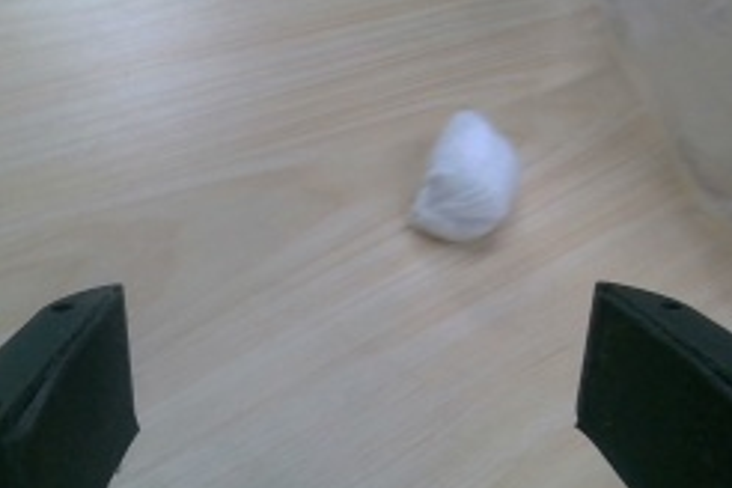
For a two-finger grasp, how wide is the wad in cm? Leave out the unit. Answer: 2.7
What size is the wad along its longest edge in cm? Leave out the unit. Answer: 3.9
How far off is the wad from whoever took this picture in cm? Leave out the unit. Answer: 18.9
